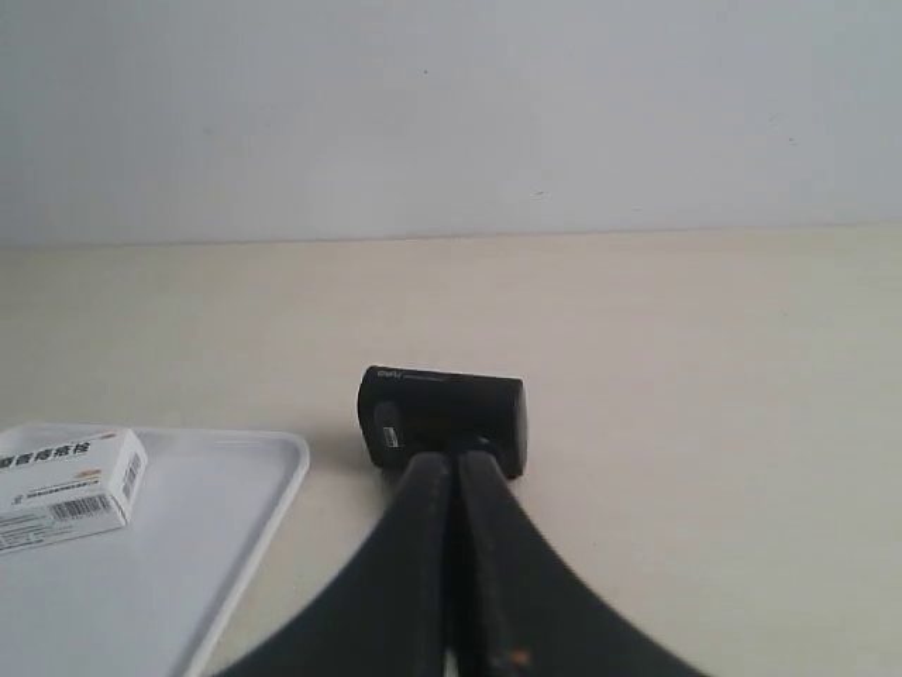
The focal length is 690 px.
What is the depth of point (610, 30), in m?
0.564
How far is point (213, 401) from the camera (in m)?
0.530
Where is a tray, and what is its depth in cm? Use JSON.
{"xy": [136, 600], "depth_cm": 38.3}
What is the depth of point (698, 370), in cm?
47.3
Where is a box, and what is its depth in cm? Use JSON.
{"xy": [71, 490], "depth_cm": 41.8}
